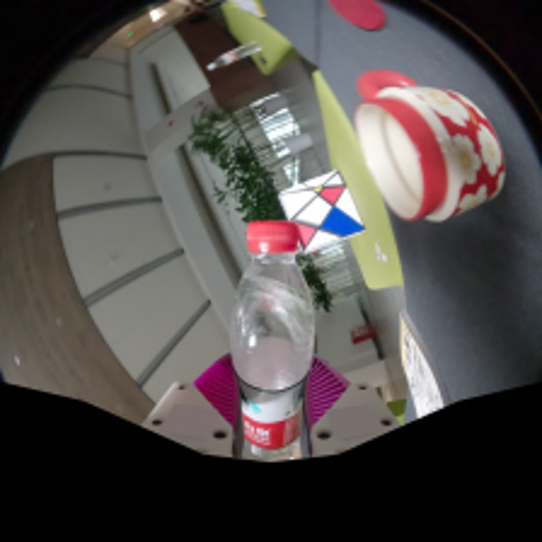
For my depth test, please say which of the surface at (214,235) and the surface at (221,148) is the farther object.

surface at (214,235)

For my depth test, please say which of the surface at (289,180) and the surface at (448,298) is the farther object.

surface at (289,180)

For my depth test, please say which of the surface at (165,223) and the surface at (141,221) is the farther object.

surface at (165,223)

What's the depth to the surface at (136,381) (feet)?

6.5

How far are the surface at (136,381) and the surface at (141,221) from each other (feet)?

8.3

